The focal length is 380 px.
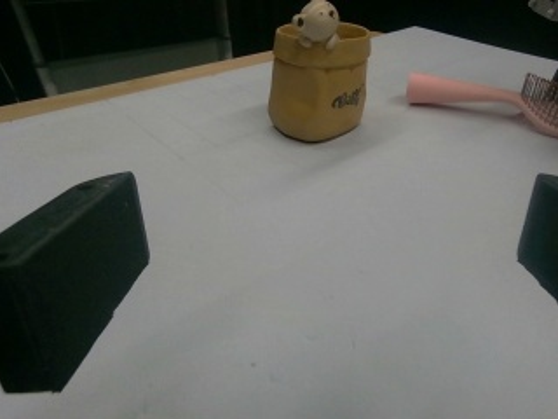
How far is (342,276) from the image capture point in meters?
0.193

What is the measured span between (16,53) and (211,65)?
4.140 ft

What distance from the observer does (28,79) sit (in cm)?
145.2

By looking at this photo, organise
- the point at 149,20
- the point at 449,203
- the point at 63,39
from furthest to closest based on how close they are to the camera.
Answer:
the point at 149,20 → the point at 63,39 → the point at 449,203

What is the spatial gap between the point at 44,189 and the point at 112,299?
0.725 ft

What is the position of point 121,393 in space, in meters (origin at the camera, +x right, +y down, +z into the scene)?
(-0.059, 0.070, 0.149)

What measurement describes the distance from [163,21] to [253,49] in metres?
0.424

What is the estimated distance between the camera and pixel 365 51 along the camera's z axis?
0.944 ft

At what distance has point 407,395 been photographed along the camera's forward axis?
14.2 centimetres

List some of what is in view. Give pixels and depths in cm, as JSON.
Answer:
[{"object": "pouch", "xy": [319, 89], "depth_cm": 28.2}, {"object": "hairbrush", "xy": [469, 91], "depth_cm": 34.0}]

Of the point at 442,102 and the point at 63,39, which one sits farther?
the point at 63,39

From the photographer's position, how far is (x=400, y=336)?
163 mm

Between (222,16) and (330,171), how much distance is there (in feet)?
5.615

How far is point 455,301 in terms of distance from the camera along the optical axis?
177mm

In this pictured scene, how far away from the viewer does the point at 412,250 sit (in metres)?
0.206

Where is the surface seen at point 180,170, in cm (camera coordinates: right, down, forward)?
(-7.0, -2.8, 28.0)

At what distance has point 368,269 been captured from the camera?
0.196 metres

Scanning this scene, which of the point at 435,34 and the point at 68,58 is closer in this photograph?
the point at 435,34
